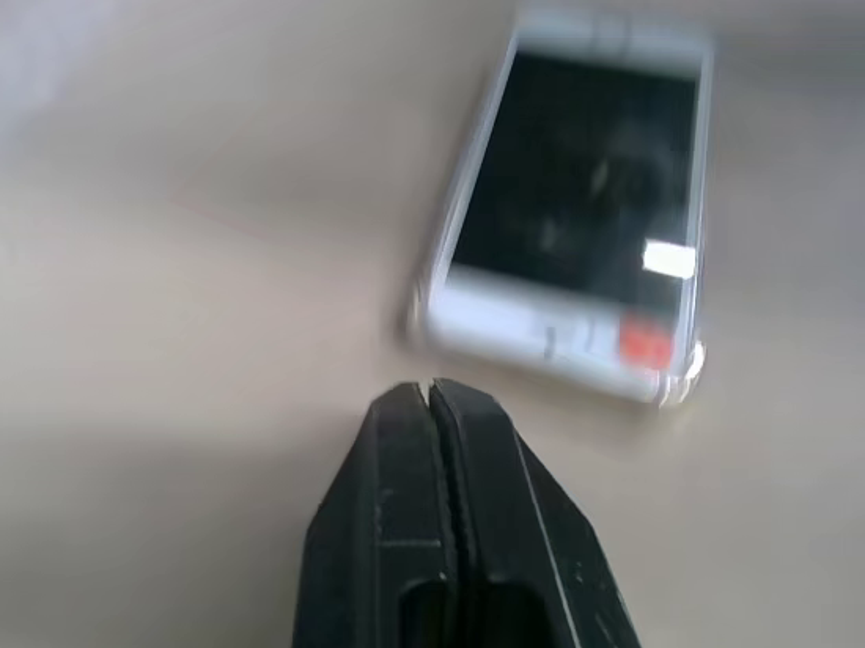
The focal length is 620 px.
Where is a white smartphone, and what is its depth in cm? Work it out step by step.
Position in the image: (565, 263)
Edge pixels: (462, 161), (702, 225)
Apparent size = √((702 - 462)² + (225 - 161)²) = 248 px
Real size ≈ 6.0 cm
Distance from the camera = focal length × real size / apparent size = 620 × 6.0 / 248 = 15.0 cm
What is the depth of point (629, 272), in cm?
13.8
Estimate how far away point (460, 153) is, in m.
0.17
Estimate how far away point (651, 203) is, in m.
0.15
